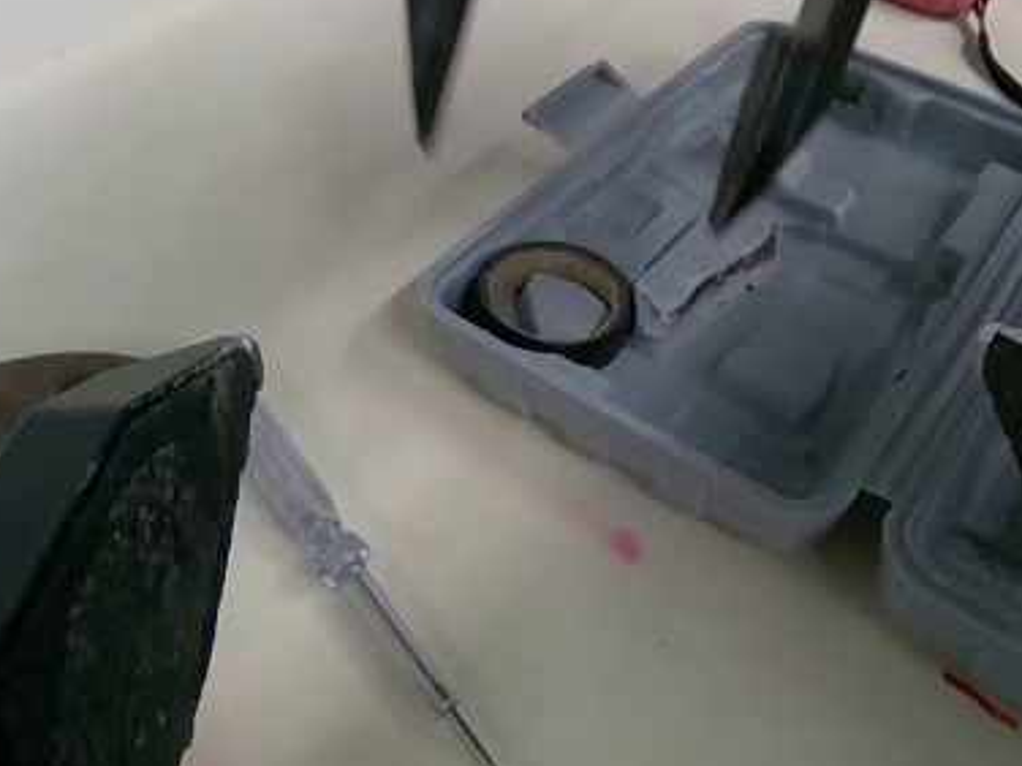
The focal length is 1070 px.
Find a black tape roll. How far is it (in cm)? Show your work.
Pixel: (487, 302)
Endpoints: (474, 278), (632, 318)
Apparent size = sqrt((632 - 474)**2 + (318 - 278)**2) = 163 px
Actual size ~ 4.1 cm
Distance from the camera = focal length * actual size / apparent size = 1070 * 4.1 / 163 = 26.9 cm
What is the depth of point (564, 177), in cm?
30.5
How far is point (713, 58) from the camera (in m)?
0.355
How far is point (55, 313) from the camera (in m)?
0.275
